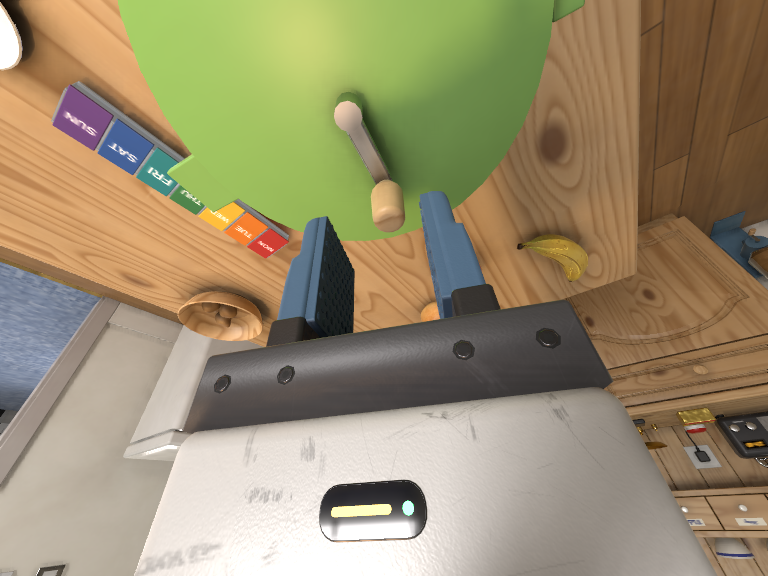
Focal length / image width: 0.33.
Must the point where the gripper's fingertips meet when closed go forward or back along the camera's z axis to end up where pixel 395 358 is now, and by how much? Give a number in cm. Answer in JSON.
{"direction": "back", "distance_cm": 6.5}

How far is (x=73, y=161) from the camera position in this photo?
1.085ft

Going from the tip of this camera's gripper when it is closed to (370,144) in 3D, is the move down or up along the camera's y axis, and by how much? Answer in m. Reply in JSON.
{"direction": "up", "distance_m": 0.064}

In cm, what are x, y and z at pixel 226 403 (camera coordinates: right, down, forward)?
(-3.8, 2.8, 6.8)

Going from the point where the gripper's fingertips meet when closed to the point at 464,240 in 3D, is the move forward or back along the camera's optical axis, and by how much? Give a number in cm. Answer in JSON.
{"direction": "back", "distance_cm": 3.9}

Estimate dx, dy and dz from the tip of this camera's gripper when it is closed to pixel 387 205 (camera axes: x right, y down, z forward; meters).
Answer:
(0.003, -0.025, 0.035)

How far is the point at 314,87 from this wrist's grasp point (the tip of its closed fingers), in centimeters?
10.3

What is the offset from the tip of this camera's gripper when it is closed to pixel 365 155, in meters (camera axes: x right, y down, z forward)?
(-0.011, -0.060, 0.045)

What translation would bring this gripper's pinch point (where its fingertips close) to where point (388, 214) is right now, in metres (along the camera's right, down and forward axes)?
(0.003, -0.020, 0.036)

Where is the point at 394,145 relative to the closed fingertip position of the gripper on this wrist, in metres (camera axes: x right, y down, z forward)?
(0.008, -0.072, 0.056)

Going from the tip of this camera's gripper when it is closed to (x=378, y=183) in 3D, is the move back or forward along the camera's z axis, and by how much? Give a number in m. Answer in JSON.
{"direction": "forward", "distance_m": 0.051}

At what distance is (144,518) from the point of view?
1.503 m

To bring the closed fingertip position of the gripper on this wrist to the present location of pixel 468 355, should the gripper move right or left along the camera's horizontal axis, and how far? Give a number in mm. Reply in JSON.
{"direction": "right", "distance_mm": 19}

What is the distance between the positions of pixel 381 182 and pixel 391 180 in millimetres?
14

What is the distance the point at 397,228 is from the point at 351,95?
7.8 cm

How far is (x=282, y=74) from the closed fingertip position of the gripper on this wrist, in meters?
0.111

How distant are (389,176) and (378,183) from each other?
1.2 centimetres

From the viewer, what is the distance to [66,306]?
179.4 cm

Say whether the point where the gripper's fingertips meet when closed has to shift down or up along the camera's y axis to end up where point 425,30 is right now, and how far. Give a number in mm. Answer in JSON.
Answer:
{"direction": "up", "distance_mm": 107}

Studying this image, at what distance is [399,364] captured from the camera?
0.208ft
